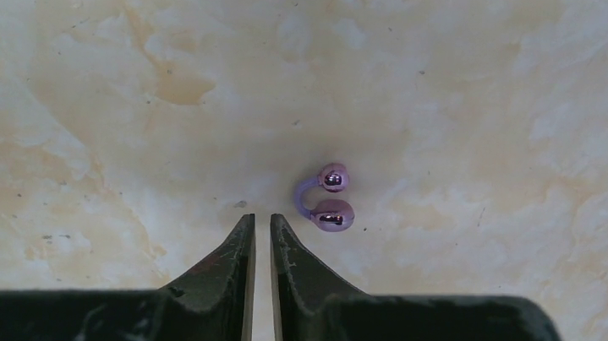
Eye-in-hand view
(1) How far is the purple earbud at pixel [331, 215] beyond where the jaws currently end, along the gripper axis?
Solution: 10 mm
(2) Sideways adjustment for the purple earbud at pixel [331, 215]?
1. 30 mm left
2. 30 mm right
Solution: 2. 30 mm right
